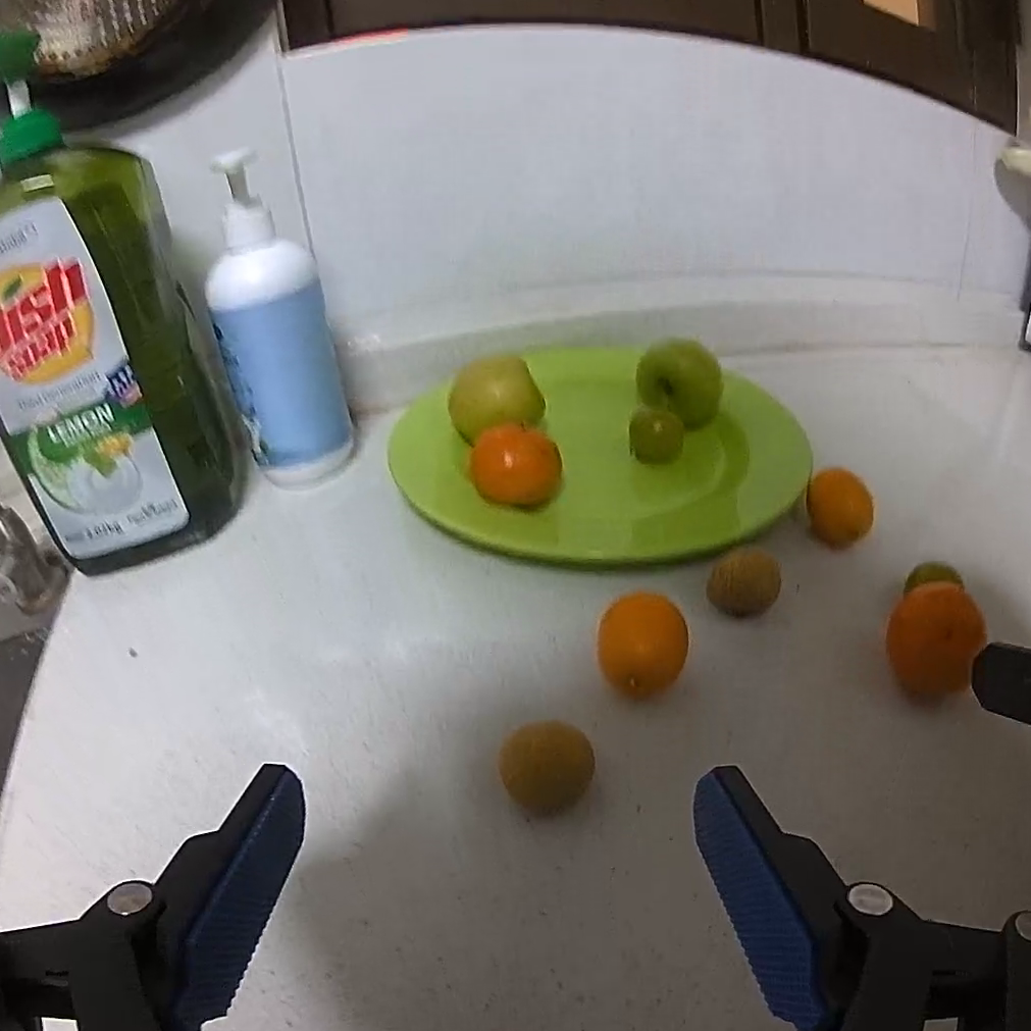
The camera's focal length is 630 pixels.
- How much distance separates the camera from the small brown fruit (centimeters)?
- 17.2 centimeters.
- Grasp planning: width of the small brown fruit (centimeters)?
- 2.8 centimeters.
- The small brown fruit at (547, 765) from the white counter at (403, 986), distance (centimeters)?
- 7.5 centimeters.
